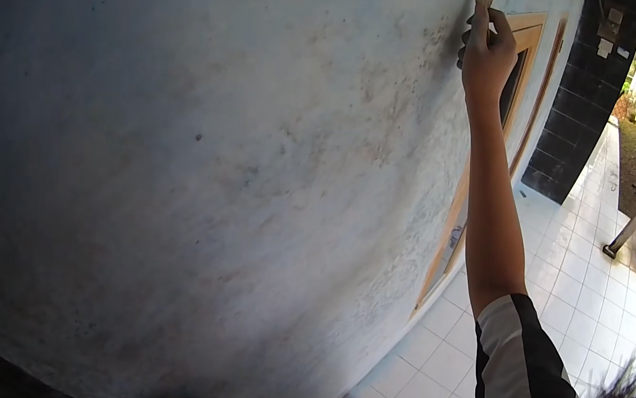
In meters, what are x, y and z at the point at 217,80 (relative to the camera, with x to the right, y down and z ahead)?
(-0.065, -0.070, 0.163)

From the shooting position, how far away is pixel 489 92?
0.278 meters

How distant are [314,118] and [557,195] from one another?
3.470 metres

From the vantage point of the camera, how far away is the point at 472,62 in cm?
27.8

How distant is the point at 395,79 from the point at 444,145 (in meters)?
0.245

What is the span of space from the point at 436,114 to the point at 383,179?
12.8 centimetres

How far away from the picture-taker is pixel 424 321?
1.985 m

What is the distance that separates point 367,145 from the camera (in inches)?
12.64

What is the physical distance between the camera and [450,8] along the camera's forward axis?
26.7 centimetres

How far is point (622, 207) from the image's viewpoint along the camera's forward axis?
226.8cm

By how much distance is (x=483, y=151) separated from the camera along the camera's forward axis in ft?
1.007

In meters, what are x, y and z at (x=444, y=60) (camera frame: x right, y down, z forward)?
(0.158, -0.179, 0.322)

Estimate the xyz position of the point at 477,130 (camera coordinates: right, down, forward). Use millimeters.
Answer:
(189, -81, 306)

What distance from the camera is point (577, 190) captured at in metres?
2.638

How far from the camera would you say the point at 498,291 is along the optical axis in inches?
12.25

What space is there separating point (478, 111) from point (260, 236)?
27.8 centimetres

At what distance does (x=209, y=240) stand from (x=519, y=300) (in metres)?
0.358
